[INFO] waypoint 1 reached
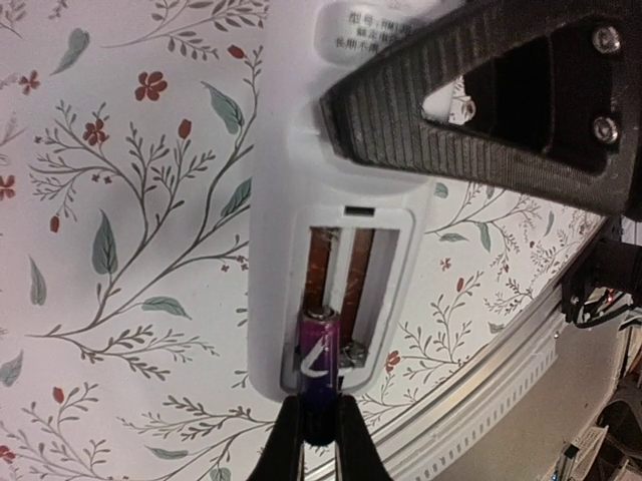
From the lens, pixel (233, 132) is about seven inches away.
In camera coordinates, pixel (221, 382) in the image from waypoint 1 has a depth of seven inches.
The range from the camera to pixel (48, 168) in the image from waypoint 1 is five inches.
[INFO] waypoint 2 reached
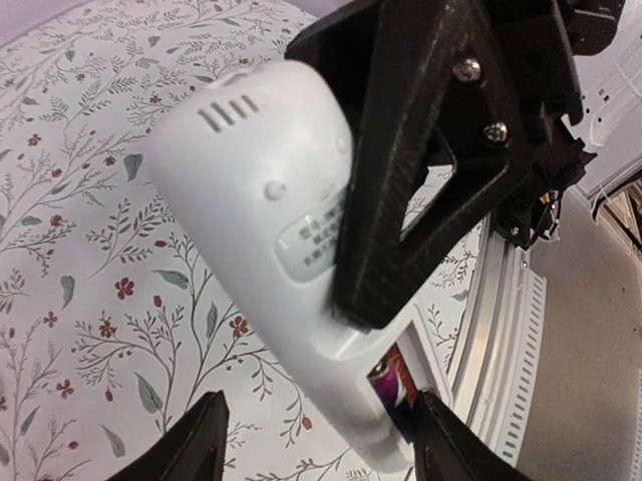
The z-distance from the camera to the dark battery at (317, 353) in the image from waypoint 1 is three inches.
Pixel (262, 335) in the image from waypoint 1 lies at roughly three inches from the camera.
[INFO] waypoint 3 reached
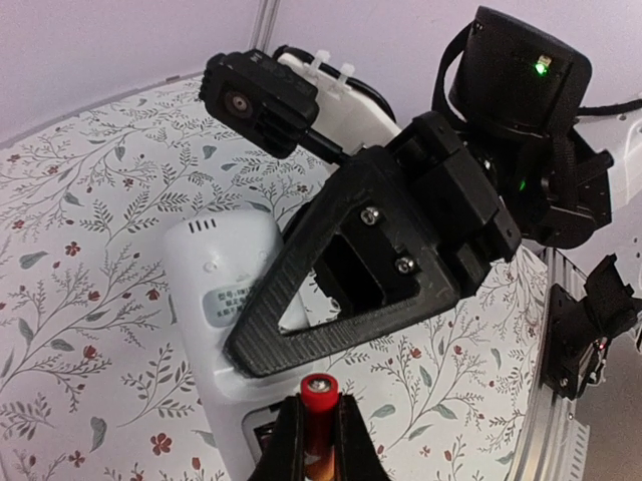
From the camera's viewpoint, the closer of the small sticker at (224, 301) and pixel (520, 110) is the small sticker at (224, 301).
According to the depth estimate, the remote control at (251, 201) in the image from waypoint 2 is two inches from the camera.
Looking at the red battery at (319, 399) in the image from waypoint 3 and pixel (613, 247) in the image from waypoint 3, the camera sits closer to the red battery at (319, 399) in the image from waypoint 3.
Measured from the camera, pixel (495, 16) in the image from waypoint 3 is five inches away.
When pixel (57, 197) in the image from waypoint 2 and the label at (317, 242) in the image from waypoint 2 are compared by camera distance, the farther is pixel (57, 197) in the image from waypoint 2.
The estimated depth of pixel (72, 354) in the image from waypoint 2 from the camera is eight inches.
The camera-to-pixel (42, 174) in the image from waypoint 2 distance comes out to ten inches.
